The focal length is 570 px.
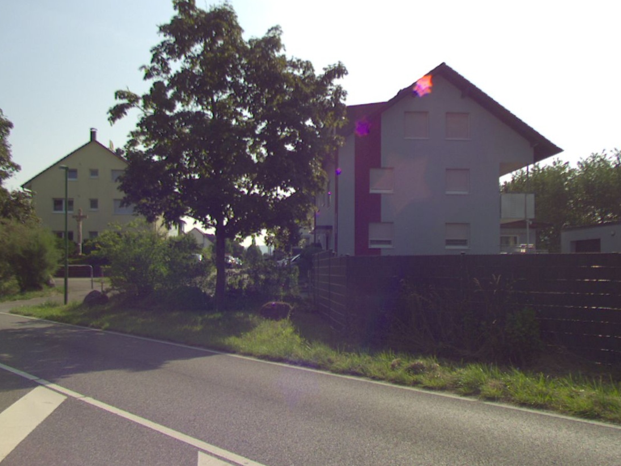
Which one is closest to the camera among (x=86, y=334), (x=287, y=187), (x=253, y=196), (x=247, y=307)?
(x=86, y=334)

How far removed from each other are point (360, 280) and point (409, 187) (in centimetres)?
1743

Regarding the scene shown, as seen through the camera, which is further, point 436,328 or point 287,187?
point 287,187

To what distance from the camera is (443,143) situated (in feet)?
92.8

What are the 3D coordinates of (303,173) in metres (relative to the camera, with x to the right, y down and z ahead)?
(-0.18, -1.51, 15.03)

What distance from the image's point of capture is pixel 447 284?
33.1 feet

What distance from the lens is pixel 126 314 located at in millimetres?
16532

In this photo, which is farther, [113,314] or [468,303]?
[113,314]

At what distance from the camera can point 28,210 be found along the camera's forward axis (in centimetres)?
3114

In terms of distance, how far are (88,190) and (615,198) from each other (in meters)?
46.2

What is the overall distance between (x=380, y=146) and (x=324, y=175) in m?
11.8

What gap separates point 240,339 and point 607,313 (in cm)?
677

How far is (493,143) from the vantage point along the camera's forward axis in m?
28.5

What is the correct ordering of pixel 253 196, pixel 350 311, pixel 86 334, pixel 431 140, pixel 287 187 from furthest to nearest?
pixel 431 140, pixel 253 196, pixel 287 187, pixel 86 334, pixel 350 311

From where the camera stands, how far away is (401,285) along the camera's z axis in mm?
10694

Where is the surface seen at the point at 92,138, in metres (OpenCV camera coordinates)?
(-19.55, -8.27, 50.45)

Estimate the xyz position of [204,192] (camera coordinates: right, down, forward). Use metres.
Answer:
(-2.56, -0.95, 13.59)

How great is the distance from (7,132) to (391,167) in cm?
2121

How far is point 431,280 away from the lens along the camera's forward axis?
10318 mm

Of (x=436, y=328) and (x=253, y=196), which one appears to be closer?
(x=436, y=328)

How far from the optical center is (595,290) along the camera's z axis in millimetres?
8579

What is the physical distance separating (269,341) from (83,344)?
11.9 ft

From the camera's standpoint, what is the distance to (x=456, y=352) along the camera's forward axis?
972cm
